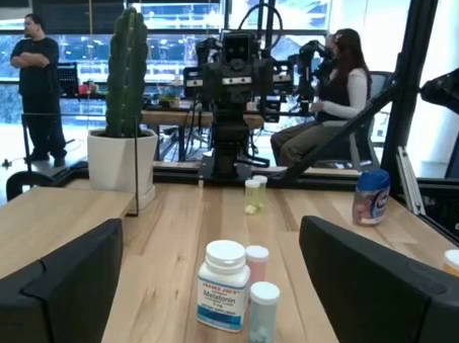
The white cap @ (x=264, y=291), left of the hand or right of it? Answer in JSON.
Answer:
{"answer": "right"}
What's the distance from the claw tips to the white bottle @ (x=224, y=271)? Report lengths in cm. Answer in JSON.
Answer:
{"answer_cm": 21.7}
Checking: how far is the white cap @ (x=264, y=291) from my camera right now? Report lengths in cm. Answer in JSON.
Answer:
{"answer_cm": 29.7}
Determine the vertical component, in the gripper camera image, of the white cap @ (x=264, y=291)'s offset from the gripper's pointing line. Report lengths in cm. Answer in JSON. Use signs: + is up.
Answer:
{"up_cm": -14.6}
